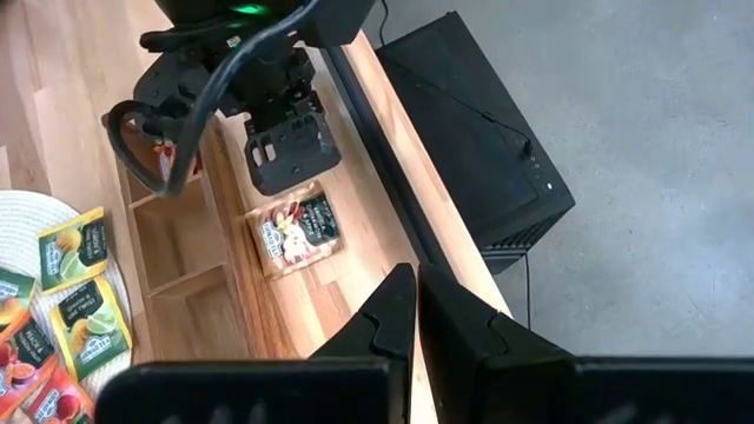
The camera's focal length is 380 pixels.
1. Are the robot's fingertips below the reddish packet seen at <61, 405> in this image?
No
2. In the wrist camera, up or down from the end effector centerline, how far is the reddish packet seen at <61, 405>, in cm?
21.7 centimeters down
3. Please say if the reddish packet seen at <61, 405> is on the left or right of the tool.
Left
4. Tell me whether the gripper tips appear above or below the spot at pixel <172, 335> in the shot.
Above
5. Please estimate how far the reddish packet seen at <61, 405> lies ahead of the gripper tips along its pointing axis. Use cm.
About 15.4 centimeters
